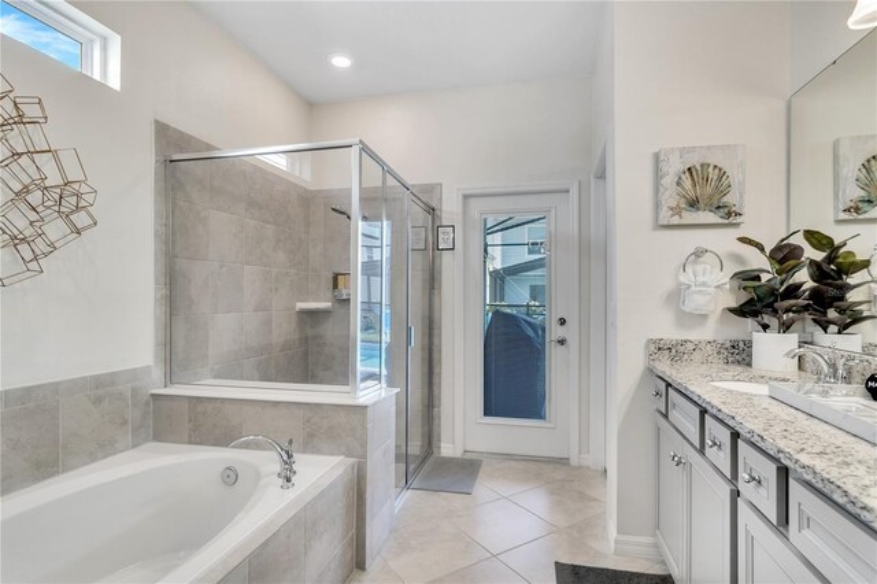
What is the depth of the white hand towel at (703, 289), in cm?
188.8
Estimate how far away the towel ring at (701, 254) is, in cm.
195.2
